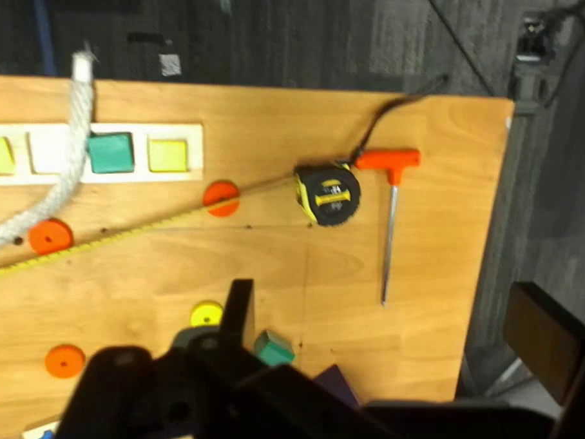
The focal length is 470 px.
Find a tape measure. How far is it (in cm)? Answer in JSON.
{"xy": [327, 182], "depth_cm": 47.1}
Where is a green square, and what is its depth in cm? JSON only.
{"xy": [109, 146], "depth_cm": 42.4}
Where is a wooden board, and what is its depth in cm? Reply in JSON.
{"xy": [115, 295], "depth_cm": 49.4}
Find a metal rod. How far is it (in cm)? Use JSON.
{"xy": [393, 197], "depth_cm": 52.4}
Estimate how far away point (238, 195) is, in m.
0.483
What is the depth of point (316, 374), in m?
0.590
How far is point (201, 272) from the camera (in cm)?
50.9
